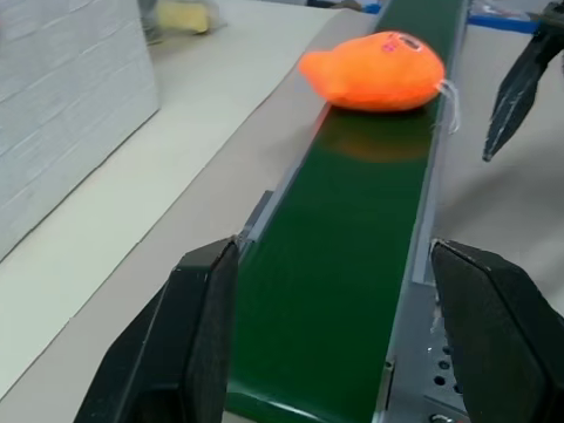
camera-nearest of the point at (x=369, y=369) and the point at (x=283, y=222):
The point at (x=369, y=369)
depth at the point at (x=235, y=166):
400 mm
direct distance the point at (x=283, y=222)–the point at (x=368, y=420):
111 mm
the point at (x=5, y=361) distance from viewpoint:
261 mm
